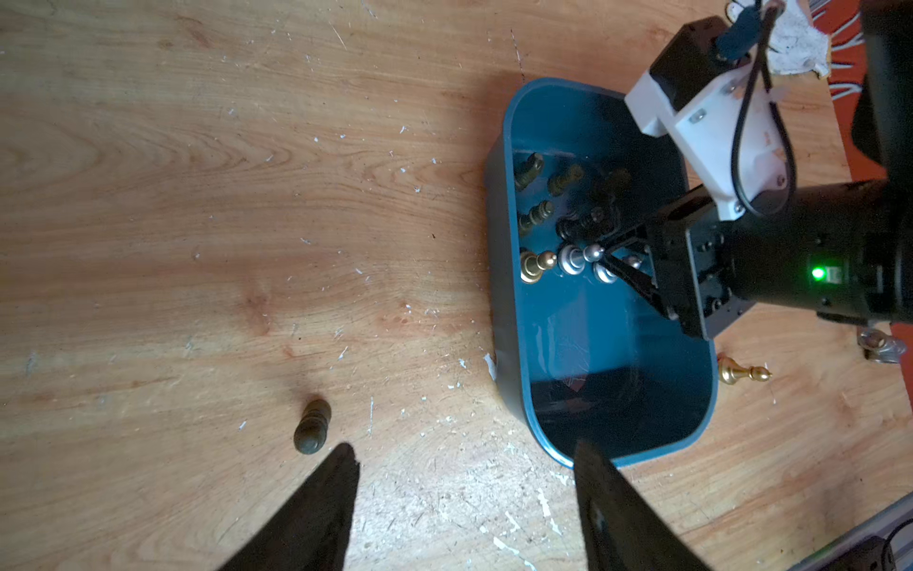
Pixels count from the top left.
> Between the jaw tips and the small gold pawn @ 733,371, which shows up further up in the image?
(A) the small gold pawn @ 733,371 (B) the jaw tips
(A) the small gold pawn @ 733,371
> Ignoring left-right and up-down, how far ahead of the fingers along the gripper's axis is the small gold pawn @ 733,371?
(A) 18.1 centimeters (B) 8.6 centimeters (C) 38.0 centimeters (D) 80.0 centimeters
(A) 18.1 centimeters
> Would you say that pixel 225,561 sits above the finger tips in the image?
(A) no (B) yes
(A) no
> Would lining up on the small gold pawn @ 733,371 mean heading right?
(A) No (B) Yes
(B) Yes
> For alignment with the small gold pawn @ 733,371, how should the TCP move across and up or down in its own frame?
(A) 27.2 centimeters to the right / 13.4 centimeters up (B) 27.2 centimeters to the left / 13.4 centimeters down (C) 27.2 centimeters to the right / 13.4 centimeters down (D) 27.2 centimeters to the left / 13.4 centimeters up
(C) 27.2 centimeters to the right / 13.4 centimeters down
